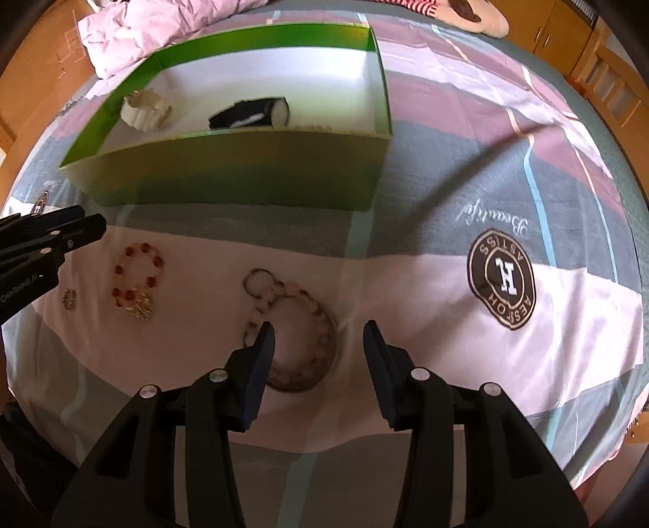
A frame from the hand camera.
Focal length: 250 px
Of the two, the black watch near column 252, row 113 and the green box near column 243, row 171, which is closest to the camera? The green box
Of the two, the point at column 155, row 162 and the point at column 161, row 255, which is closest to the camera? The point at column 155, row 162
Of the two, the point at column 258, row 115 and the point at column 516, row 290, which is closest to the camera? The point at column 516, row 290
